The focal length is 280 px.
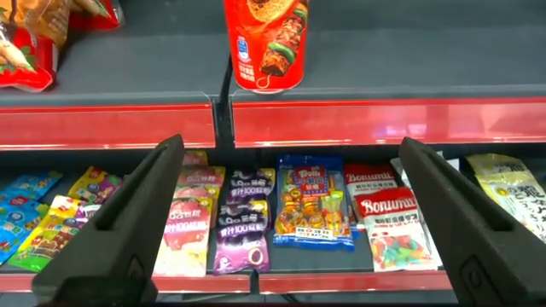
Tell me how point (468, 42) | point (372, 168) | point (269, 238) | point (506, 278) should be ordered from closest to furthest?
point (506, 278)
point (468, 42)
point (269, 238)
point (372, 168)

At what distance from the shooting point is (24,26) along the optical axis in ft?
0.87

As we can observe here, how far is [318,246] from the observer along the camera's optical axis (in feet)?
1.80

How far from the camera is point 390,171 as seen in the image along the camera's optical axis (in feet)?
2.21

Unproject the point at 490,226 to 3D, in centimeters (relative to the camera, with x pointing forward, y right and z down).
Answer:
(8.1, 6.4, 2.0)

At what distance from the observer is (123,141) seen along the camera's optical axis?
25.4 cm

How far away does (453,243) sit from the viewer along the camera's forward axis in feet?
0.29

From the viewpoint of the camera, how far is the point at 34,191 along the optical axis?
0.67 m

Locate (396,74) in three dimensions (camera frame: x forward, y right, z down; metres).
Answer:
(0.253, 0.115, -0.077)

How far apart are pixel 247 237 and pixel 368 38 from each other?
419 millimetres

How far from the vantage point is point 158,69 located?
276 mm

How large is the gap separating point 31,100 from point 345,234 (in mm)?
515

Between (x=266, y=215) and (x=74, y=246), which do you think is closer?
(x=74, y=246)

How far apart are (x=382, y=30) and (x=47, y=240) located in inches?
27.84

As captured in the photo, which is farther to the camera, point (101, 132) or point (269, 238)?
point (269, 238)

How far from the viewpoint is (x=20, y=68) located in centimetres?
25.2

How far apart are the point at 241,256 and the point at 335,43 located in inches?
16.38

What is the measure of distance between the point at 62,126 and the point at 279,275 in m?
0.43

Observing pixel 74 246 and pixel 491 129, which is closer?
pixel 74 246

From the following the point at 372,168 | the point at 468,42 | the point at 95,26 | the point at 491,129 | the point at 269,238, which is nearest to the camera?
the point at 491,129

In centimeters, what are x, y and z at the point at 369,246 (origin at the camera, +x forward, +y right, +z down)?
(56.0, 19.9, 17.6)

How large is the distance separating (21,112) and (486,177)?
0.83m

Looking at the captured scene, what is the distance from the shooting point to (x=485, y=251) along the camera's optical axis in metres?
0.07
